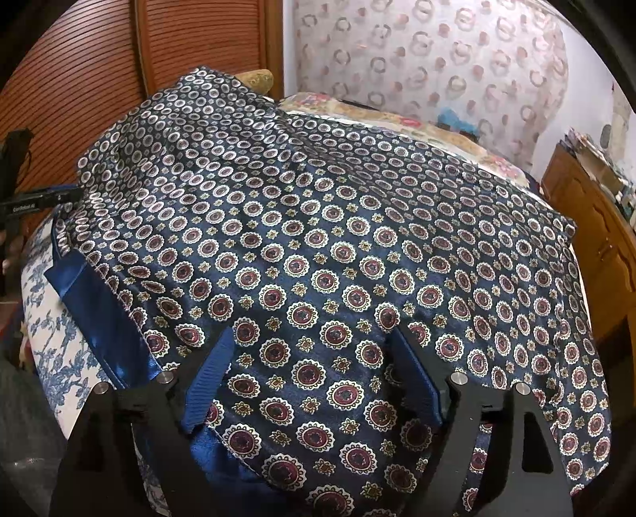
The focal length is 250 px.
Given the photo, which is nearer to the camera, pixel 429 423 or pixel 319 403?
pixel 429 423

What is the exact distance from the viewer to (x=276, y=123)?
26.5 cm

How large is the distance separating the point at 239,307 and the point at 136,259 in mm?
89

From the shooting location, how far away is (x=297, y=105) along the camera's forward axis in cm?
113.0

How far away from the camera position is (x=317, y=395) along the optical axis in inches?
3.78

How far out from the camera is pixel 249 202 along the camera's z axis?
18.4cm

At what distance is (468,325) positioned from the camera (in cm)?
11.6

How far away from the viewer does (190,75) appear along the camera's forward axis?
257 mm

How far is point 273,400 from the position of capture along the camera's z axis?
94mm

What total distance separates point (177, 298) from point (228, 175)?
0.131 metres

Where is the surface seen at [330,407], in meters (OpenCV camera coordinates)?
(0.008, 0.061, 0.092)

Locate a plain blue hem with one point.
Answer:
(103, 314)

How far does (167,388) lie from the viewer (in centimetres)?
6.4

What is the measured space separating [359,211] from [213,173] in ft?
0.478

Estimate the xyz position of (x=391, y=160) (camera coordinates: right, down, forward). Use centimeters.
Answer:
(8.2, -10.7, 22.7)

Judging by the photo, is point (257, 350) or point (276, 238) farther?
point (276, 238)

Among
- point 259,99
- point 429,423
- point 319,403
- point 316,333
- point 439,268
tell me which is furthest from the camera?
point 259,99

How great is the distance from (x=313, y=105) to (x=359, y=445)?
1.429m
